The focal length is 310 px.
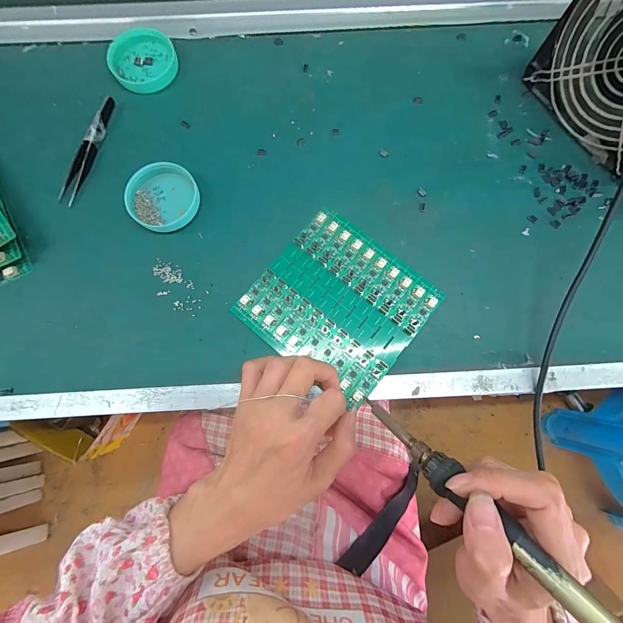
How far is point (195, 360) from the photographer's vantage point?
10.65 inches

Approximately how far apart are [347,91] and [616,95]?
0.234m

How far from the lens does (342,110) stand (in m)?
0.316

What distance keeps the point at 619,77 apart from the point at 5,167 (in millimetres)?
567

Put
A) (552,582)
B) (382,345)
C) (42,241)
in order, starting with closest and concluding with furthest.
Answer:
(552,582)
(382,345)
(42,241)

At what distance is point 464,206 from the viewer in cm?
29.5

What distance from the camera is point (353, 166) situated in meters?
0.305

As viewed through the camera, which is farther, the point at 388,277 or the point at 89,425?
the point at 89,425

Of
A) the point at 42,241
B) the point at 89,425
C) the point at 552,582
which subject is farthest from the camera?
the point at 89,425

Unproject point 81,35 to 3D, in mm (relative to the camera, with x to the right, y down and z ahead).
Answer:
(-257, -309, 342)

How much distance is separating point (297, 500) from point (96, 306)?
238 millimetres

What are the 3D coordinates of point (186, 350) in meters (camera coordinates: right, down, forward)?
(-0.111, 0.034, 0.271)

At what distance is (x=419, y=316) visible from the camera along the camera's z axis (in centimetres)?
27.2

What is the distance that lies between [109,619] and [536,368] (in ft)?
1.210

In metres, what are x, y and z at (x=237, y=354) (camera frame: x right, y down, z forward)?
(-0.065, 0.038, 0.270)

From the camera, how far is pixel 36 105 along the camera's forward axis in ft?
1.057

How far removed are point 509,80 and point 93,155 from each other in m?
0.435

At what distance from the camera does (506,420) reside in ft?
3.140

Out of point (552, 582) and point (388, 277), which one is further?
point (388, 277)

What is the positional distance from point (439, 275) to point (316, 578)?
0.286 meters

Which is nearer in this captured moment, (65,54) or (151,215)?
(151,215)

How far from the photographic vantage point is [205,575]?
23.5 cm

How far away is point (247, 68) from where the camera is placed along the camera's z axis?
1.068 ft
